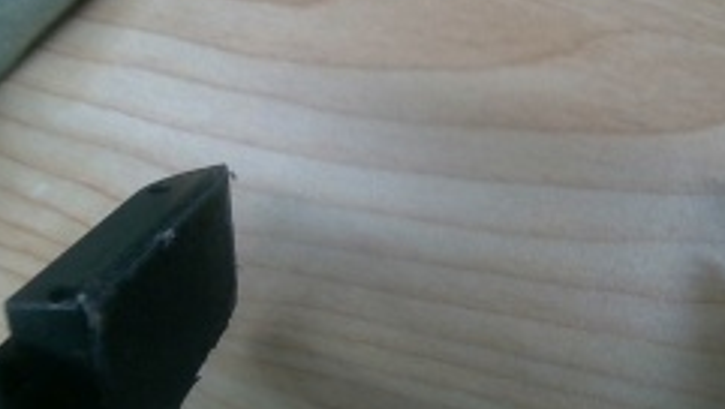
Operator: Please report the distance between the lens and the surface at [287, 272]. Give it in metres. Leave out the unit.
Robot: 0.11
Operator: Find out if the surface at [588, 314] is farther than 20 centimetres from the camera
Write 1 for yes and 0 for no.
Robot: 0
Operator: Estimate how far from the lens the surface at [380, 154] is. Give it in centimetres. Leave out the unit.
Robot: 12
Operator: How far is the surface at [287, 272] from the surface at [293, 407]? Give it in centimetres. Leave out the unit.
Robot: 2
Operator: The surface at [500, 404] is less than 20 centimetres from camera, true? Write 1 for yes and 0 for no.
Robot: 1
